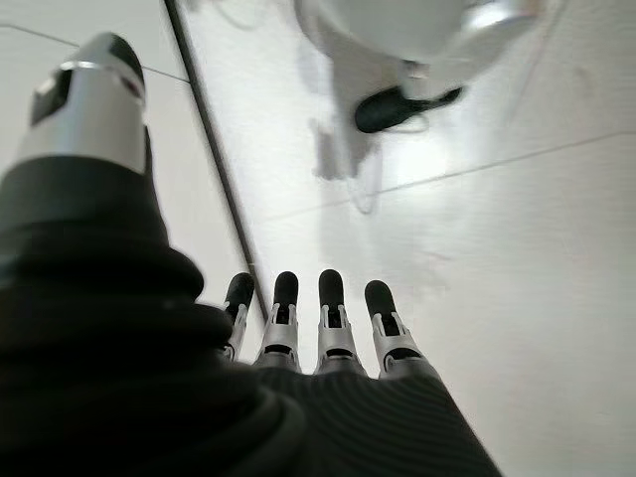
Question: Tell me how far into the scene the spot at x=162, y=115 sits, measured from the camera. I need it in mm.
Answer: 483 mm.

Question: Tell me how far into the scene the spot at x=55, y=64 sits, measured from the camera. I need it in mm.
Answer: 346 mm.

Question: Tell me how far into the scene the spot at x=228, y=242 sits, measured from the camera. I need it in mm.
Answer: 568 mm.

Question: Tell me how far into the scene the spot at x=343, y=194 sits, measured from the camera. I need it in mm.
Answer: 649 mm.

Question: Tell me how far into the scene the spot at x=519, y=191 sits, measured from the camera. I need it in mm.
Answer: 577 mm.

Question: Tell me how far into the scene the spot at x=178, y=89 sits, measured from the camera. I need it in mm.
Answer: 531 mm.

